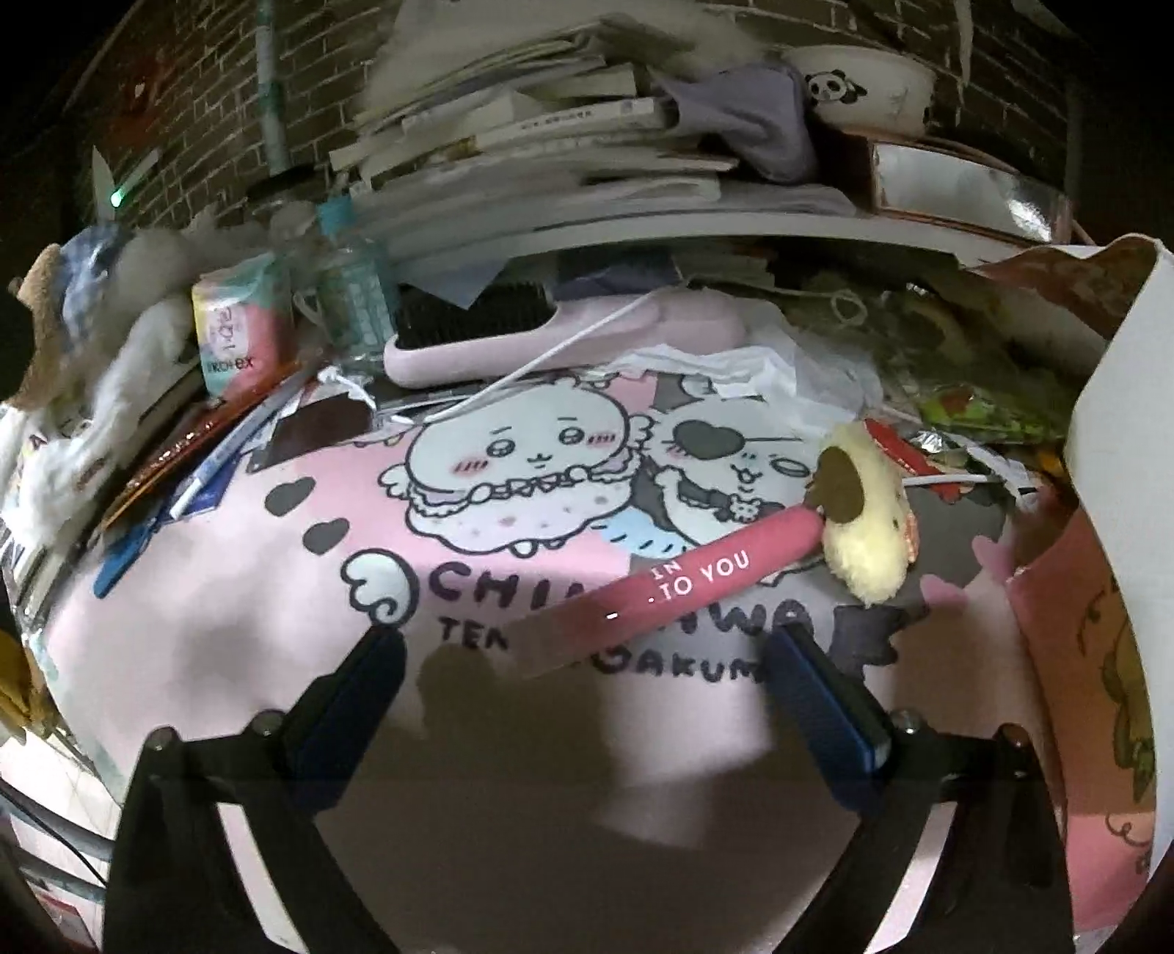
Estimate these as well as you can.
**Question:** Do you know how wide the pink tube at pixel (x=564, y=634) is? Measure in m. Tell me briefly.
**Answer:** My estimate is 0.016 m.

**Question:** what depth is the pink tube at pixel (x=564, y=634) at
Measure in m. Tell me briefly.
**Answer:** 0.114 m, roughly.

